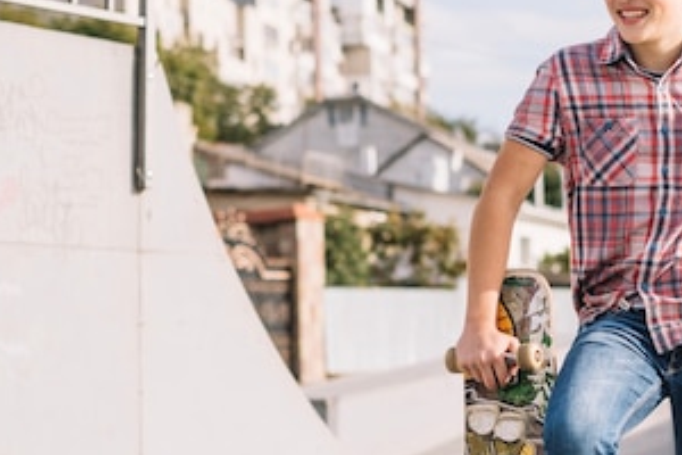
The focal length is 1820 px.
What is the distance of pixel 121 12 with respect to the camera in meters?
6.35

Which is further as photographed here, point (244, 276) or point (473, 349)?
point (244, 276)

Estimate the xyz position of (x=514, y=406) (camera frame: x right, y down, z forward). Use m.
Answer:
(0.36, 0.37, 3.80)

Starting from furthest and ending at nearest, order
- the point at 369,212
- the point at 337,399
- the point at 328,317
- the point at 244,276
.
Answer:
the point at 369,212 > the point at 328,317 > the point at 244,276 > the point at 337,399

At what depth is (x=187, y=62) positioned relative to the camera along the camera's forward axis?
6499 centimetres

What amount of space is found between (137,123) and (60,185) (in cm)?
42

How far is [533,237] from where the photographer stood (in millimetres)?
58243

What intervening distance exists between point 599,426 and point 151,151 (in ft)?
10.2

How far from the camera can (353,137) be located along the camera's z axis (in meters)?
67.1

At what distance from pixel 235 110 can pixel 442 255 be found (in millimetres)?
36696

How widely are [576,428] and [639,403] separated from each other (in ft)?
0.64

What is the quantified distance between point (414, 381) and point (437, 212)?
41.1 metres

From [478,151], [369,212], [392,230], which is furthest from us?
[478,151]

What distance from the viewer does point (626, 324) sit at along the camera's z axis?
11.9ft

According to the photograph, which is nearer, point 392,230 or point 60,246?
point 60,246

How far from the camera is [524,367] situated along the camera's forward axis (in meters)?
3.74

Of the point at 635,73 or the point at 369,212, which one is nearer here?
the point at 635,73

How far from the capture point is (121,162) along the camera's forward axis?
20.4 ft

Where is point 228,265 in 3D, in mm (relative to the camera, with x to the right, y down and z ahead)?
(-400, 134, 6545)

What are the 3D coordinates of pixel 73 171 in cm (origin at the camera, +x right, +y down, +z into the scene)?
(-87, -18, 603)

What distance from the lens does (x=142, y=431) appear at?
6174 millimetres

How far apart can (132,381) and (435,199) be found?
5137 centimetres

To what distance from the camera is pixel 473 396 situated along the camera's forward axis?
3868 mm
